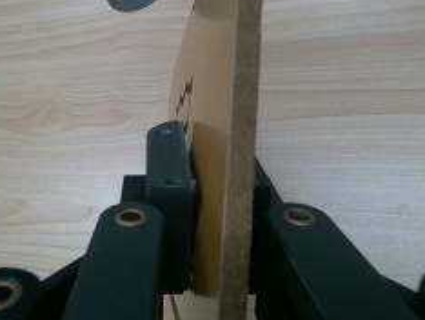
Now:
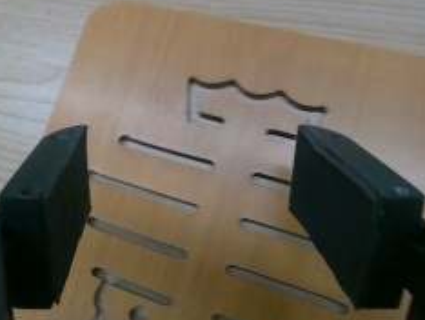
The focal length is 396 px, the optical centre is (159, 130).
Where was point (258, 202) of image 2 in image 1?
hidden
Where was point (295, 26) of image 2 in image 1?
hidden
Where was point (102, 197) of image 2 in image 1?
hidden
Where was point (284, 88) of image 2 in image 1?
hidden
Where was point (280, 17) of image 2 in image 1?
hidden
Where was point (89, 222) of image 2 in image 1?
hidden
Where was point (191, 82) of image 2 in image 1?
hidden
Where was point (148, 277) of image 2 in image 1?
out of view
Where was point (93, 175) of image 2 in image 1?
hidden
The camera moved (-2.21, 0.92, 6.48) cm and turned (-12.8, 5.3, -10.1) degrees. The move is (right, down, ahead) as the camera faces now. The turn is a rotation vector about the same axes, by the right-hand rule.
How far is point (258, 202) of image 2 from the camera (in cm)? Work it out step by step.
Same point in image 1: hidden, so can't triangulate
Estimated depth ≈ 12.9 cm
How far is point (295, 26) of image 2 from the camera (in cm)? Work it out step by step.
Same point in image 1: hidden, so can't triangulate
Estimated depth ≈ 14.1 cm
